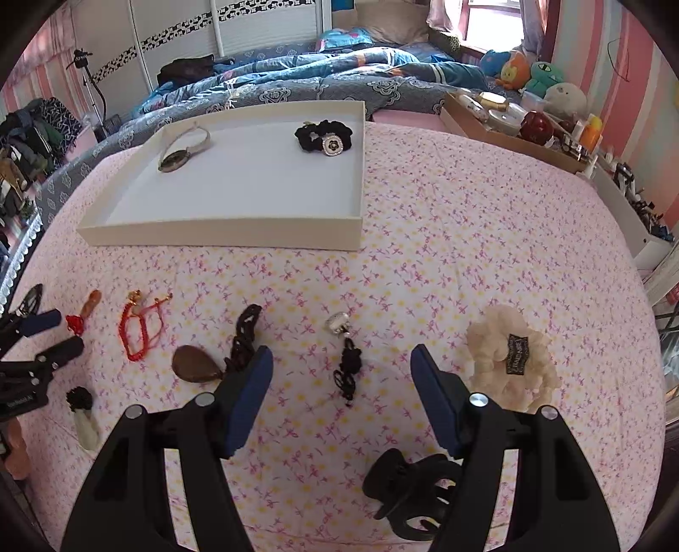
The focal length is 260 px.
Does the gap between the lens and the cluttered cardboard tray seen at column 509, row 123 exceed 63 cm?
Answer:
No
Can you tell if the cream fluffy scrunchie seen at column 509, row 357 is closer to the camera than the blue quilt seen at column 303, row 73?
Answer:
Yes
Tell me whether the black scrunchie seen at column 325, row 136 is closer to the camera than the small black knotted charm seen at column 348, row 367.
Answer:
No
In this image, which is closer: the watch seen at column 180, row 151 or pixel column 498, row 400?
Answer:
Pixel column 498, row 400
